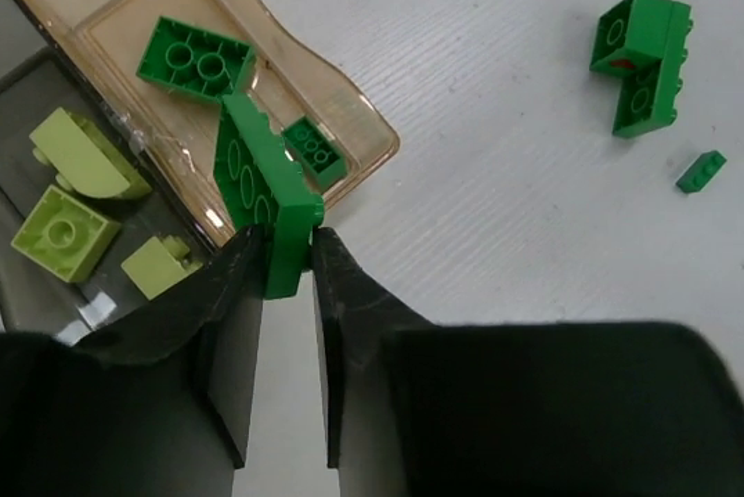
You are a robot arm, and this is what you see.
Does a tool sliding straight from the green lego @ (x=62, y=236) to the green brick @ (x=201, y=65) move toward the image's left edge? No
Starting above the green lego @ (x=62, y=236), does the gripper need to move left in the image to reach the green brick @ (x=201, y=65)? No
